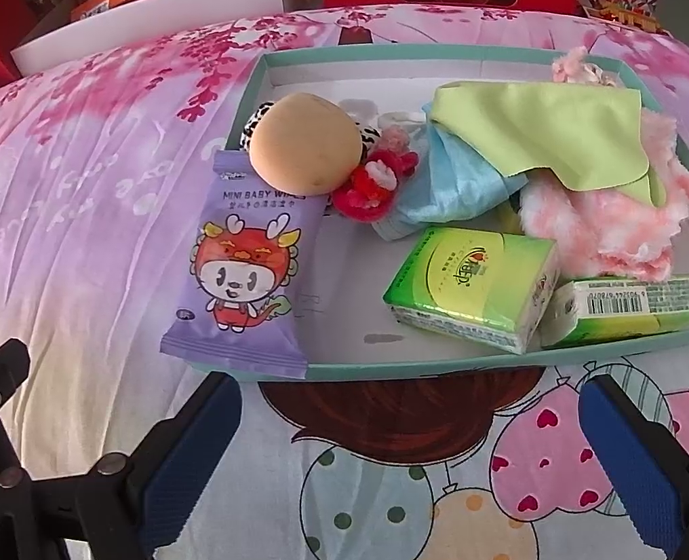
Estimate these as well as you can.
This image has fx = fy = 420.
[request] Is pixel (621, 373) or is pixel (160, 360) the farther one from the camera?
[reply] pixel (160, 360)
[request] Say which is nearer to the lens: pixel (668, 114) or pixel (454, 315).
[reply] pixel (454, 315)
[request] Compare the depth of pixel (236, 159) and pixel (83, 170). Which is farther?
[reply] pixel (83, 170)
